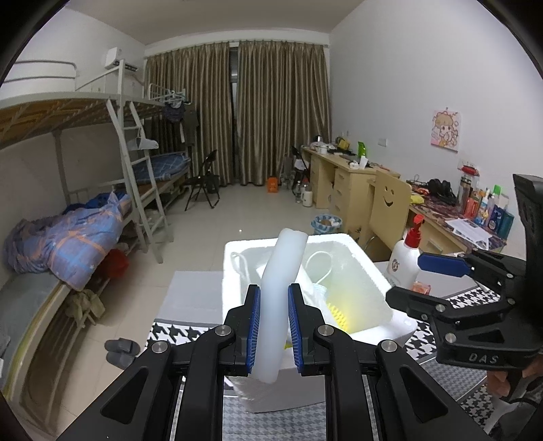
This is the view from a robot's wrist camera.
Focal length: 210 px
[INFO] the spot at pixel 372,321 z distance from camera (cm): 19.9
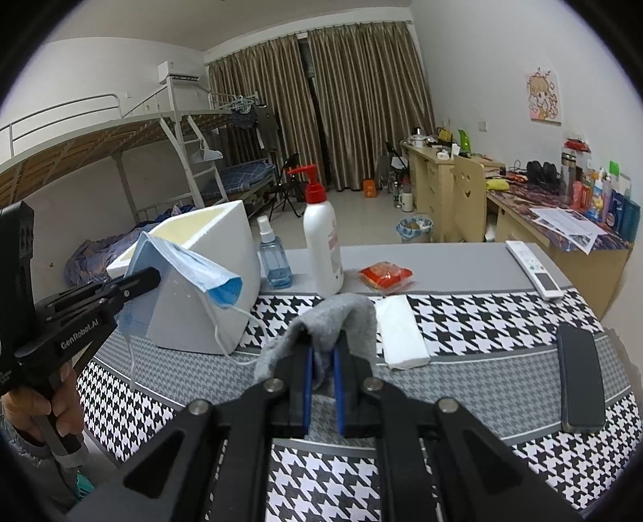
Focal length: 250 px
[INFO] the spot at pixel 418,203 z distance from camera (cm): 245.8
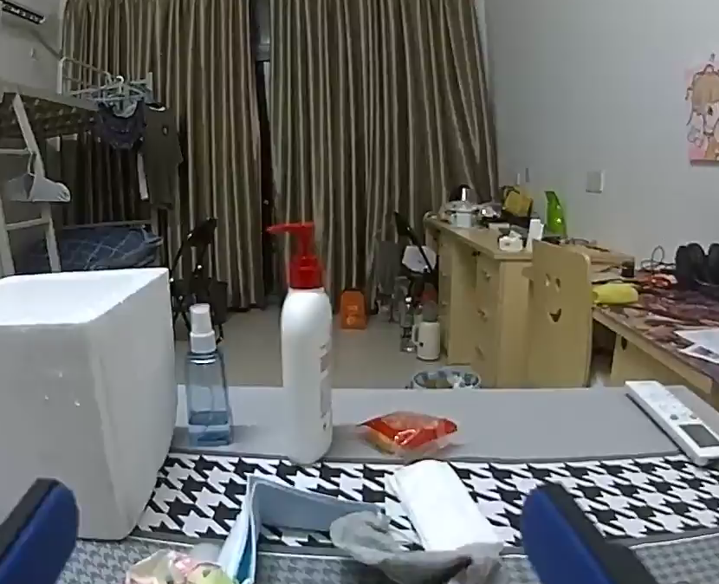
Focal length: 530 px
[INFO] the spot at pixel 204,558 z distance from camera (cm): 28.7
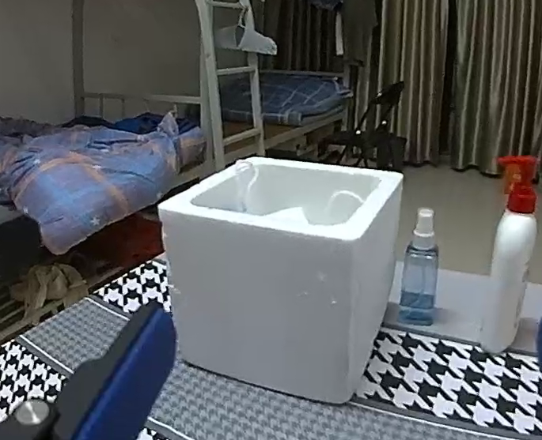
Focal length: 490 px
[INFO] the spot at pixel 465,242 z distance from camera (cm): 246.6
